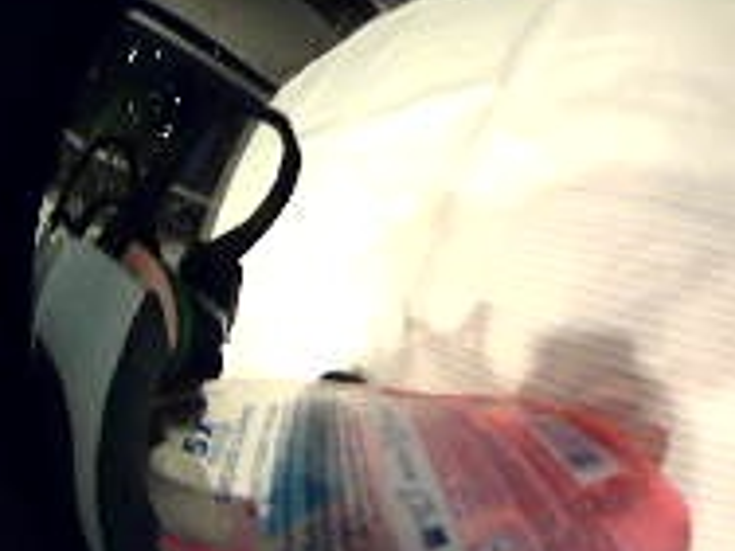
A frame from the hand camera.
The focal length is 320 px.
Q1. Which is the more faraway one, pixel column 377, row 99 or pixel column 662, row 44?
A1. Pixel column 377, row 99

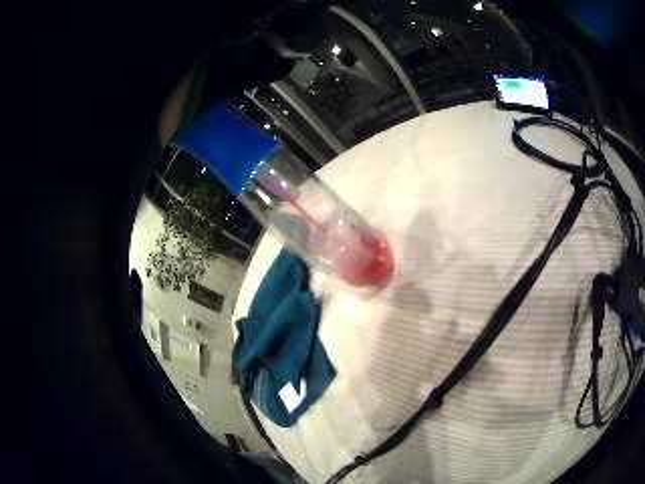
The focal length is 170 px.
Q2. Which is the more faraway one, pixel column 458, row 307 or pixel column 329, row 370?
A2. Pixel column 329, row 370

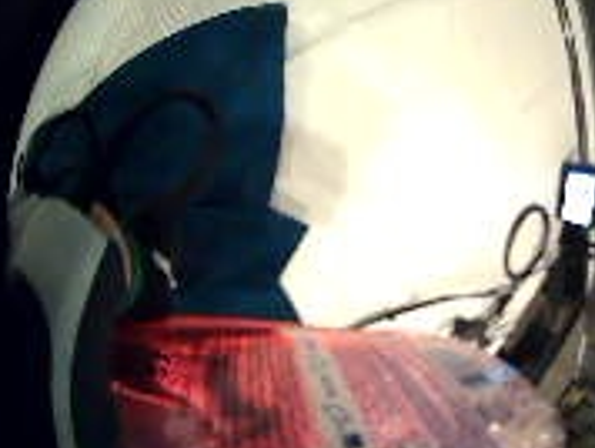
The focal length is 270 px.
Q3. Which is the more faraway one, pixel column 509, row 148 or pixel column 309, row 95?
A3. Pixel column 509, row 148

